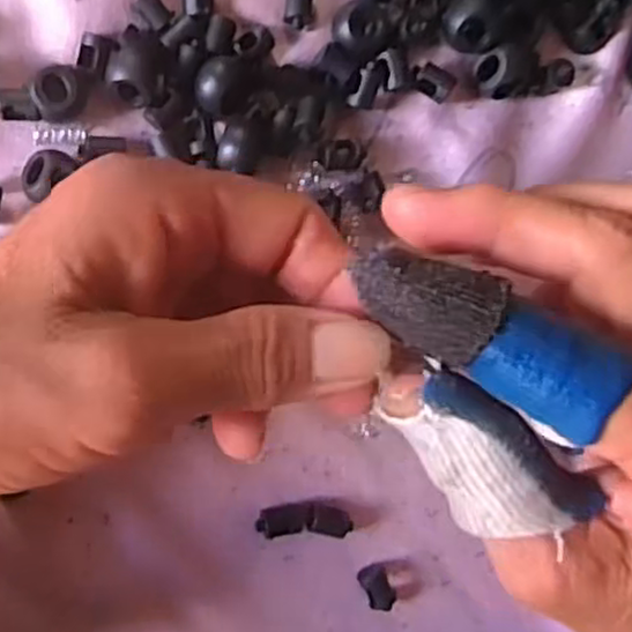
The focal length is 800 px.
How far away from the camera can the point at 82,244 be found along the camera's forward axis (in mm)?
162

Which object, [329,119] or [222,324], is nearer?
[222,324]

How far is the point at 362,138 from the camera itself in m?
0.277

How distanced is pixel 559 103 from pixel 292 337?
0.538 feet

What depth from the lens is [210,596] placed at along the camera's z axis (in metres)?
0.259

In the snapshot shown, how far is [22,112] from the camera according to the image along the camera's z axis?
0.764 feet

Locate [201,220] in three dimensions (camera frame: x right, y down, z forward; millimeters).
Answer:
(-26, -21, 178)

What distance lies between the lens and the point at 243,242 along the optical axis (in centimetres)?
18.7

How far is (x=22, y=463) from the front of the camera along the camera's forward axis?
15.3 centimetres

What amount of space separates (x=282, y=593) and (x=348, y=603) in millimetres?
25

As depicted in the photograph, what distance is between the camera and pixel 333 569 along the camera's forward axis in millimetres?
273

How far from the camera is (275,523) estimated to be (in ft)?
0.852

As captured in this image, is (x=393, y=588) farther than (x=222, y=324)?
Yes

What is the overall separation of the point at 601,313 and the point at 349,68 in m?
0.119

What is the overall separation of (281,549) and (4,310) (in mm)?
147

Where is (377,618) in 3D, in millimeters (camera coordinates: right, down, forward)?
(19, 105, 278)

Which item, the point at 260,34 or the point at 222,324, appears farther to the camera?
the point at 260,34

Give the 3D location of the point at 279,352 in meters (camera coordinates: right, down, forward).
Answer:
(-0.009, 0.008, 0.176)

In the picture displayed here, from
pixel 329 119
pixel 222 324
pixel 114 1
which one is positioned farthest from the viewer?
pixel 329 119

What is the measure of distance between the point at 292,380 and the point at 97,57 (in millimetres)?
129

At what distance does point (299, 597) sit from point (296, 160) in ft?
0.478

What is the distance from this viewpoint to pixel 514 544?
0.194 metres

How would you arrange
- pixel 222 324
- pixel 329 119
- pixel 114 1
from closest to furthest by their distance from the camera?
pixel 222 324
pixel 114 1
pixel 329 119
